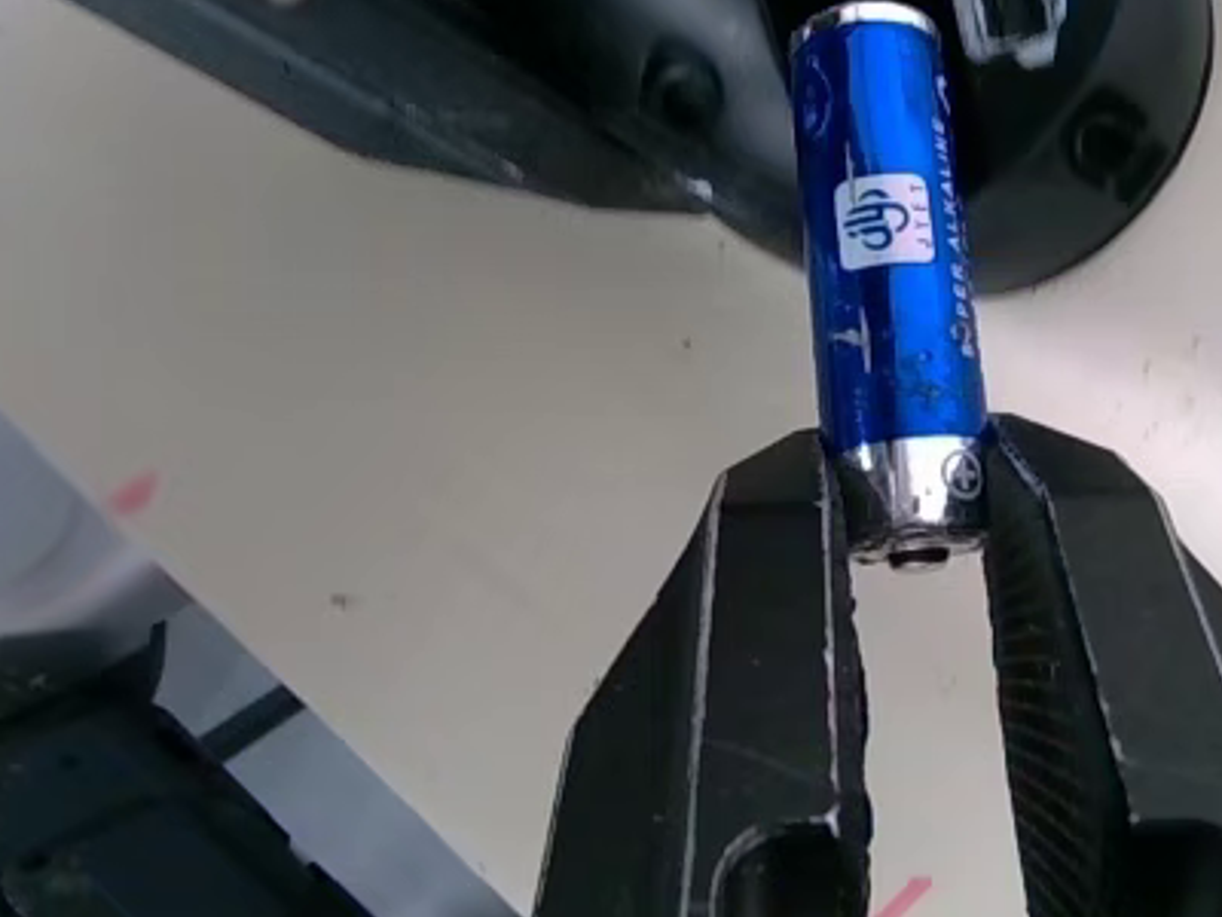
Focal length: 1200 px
- width across the blue battery: 1.3 cm
- the blue battery size along longest axis: 4.7 cm
- the blue battery range from camera: 9.8 cm
